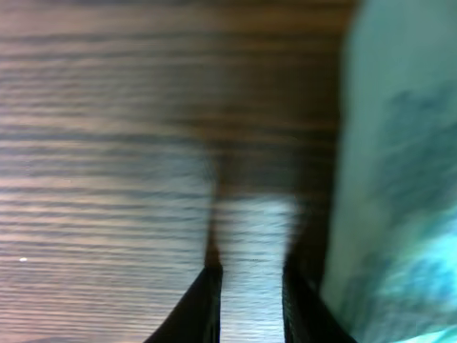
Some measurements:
Input: Find the left/right offset of the soft green plastic snack packet relative to the tips of the gripper.
Output: right by 5.3 cm
Input: How much do I need to move up or down, in my own frame, to center the gripper on the soft green plastic snack packet?
Output: up by 0.9 cm
